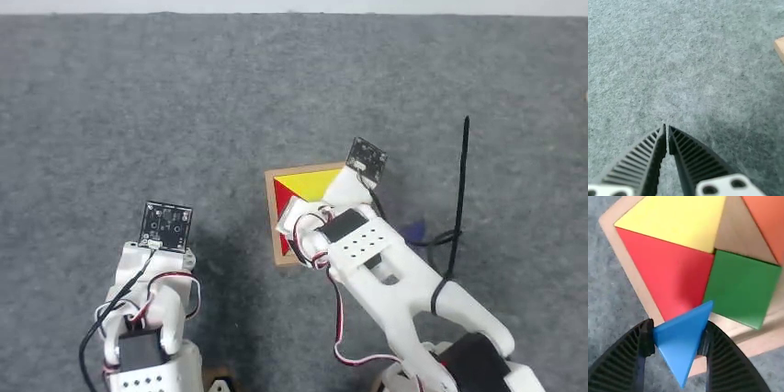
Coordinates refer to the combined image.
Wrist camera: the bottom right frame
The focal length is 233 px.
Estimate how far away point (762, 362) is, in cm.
13.9
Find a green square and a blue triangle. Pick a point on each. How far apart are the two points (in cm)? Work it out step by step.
Green square: at (743, 286), depth: about 12.6 cm
Blue triangle: at (680, 346), depth: about 11.7 cm
Difference across the image: about 4.5 cm
Depth difference = 12.6 - 11.7 = 0.9 cm
Distance = sqrt(difference across the image^2 + depth difference^2) = sqrt(4.5^2 + 0.9^2) = 4.6 cm
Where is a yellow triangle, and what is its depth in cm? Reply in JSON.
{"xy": [684, 212], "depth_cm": 13.1}
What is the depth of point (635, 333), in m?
0.114
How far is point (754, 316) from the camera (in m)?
0.127
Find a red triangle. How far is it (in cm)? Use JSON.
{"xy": [673, 273], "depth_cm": 14.2}
